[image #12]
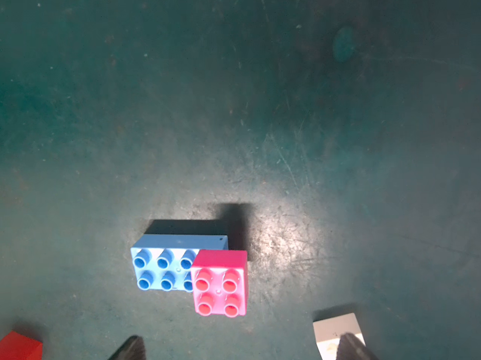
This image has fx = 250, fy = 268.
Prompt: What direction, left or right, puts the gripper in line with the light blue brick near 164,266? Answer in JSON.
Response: {"estimate": "left"}

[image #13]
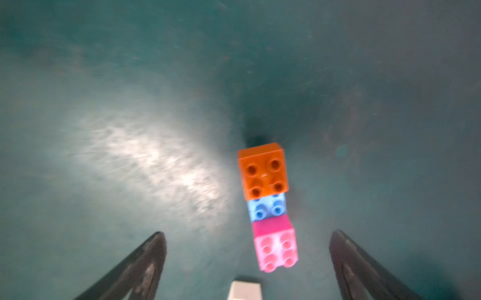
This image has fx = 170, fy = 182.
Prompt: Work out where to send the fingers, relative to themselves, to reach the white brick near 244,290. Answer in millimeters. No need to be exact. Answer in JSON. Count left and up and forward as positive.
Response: {"left_mm": -2, "up_mm": -132, "forward_mm": 41}

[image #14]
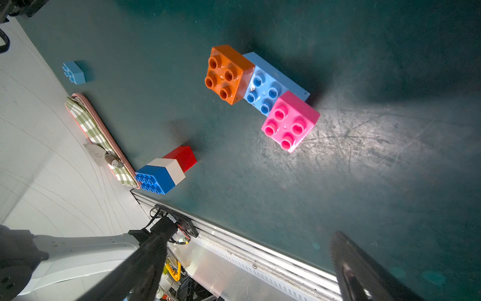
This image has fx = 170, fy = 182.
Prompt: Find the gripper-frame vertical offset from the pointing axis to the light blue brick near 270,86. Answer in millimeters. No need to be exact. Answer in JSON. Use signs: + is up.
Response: {"up_mm": 68}

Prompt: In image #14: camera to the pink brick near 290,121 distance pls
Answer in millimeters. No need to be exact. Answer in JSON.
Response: {"estimate_mm": 126}

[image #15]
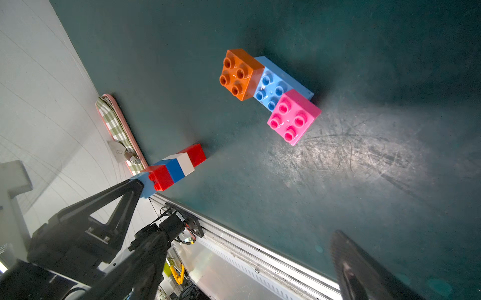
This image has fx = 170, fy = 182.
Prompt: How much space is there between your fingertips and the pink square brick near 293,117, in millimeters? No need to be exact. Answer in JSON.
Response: {"estimate_mm": 96}

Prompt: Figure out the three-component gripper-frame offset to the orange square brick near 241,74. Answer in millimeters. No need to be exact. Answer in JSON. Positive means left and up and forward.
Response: {"left_mm": 3, "up_mm": 75, "forward_mm": 105}

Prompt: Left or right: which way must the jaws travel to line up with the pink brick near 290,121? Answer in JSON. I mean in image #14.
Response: {"estimate": "right"}

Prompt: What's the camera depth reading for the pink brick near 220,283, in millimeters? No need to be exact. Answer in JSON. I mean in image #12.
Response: {"estimate_mm": 152}

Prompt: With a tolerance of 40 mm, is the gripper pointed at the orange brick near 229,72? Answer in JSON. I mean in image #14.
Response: {"estimate": false}

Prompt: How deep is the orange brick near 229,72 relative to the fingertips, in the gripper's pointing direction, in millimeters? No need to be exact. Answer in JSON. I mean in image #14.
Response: {"estimate_mm": 83}

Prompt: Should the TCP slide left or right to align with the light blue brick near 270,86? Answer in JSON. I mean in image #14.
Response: {"estimate": "right"}

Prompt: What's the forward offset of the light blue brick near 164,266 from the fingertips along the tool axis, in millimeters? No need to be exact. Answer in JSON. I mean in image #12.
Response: {"estimate_mm": 75}

